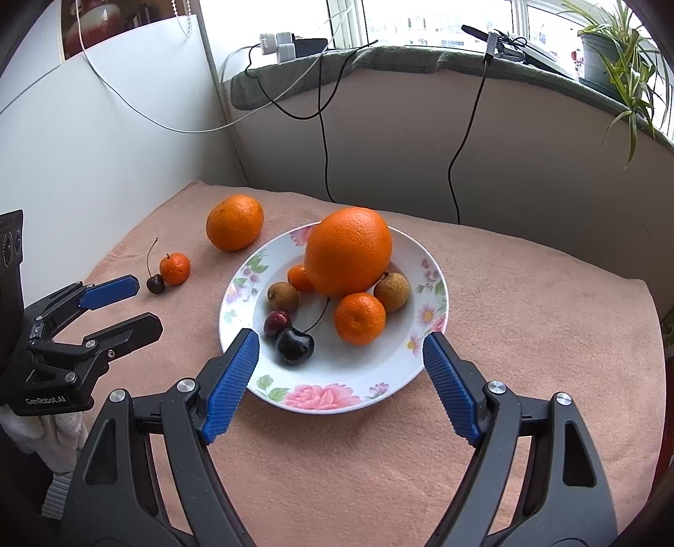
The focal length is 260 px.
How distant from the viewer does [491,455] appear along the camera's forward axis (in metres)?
0.043

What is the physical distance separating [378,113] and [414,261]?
26.1 cm

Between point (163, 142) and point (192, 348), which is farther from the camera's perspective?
point (163, 142)

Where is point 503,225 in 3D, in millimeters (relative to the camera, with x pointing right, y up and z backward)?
(271, 67, -362)

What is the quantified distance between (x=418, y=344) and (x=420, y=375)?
0.095 feet

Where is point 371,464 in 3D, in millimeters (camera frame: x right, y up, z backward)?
(21, -126, -129)

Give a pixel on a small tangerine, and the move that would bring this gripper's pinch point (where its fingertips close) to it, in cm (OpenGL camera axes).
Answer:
(175, 267), offset (-19.1, 3.4, -13.0)

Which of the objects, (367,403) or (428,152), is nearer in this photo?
(367,403)

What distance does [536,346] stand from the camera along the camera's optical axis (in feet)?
0.523

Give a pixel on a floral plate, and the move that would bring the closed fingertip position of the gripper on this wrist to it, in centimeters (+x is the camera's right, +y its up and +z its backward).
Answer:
(338, 391), offset (-0.1, -4.2, -2.0)

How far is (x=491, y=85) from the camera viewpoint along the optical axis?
0.768 feet

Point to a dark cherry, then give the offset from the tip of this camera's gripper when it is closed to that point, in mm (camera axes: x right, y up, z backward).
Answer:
(155,283), offset (-225, 15, -130)

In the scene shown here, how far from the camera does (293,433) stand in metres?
0.149

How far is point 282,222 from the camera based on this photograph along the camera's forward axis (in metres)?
0.317

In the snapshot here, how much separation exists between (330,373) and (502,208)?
1.170ft

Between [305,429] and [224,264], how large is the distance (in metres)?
0.205

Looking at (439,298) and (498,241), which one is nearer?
(439,298)

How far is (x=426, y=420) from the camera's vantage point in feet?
0.473

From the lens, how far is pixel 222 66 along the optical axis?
0.407 metres

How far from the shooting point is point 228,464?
0.132 metres
